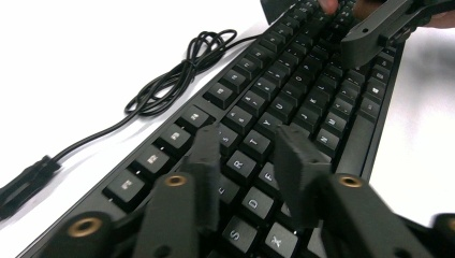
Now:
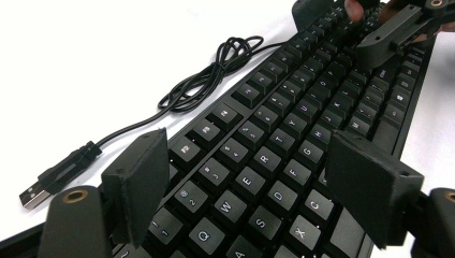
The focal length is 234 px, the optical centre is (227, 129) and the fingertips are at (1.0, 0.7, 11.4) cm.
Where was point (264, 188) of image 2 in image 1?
[238, 196]
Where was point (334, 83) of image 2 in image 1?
[310, 78]
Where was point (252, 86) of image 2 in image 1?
[225, 85]
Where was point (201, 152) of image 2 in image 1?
[170, 160]
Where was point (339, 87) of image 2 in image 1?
[315, 82]
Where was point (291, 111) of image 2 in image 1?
[266, 110]
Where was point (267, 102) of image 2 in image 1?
[241, 102]
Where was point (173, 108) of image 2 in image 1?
[140, 112]
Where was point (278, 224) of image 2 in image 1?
[254, 233]
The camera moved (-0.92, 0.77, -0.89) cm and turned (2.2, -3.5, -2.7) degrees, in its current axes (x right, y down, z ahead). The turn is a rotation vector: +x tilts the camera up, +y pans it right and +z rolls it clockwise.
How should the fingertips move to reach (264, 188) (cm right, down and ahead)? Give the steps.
Same point in image 1: (238, 196)
Lens distortion: small
Without the rotation = (238, 196) rotated by (-2.2, 3.5, 2.7) degrees = (249, 207)
Parallax in y = 207 - 188 = 19 px
Pixels from centre = 207 - 129 = 78 px
Depth = (focal length * move down - pixels from centre * move ahead) / parallax = (234 * 0.77 - 78 * (-0.89)) / 19 = (180.18 - (-69.42)) / 19 = 249.6 / 19 = 13.1 cm
Right of the camera = (x - centre x) * depth / focal length = (264 - 227) * 13.1 / 234 = 2.1 cm
Down from the camera = (y - centre y) * depth / focal length = (188 - 129) * 13.1 / 234 = 3.3 cm
Offset = (right, down, depth) - fingertips = (2.1, 3.3, 13.1) - (1.0, 0.7, 11.4) = (1.1, 2.6, 1.7) cm
Is that point where the fingertips would close? no
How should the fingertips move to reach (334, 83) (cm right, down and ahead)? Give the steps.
Same point in image 1: (310, 78)
Lens distortion: small
Without the rotation = (310, 78) rotated by (-2.2, 3.5, 2.7) degrees = (328, 91)
Parallax in y = 91 - 83 = 8 px, too small to triangulate
Depth by eye: about 19.8 cm
Right of the camera = (x - centre x) * depth / focal length = (334 - 227) * 19.8 / 234 = 9.1 cm
Down from the camera = (y - centre y) * depth / focal length = (83 - 129) * 19.8 / 234 = -3.9 cm
Offset = (right, down, depth) - fingertips = (9.1, -3.9, 19.8) - (1.0, 0.7, 11.4) = (8.1, -4.6, 8.4) cm
Is that point where the fingertips would close? no
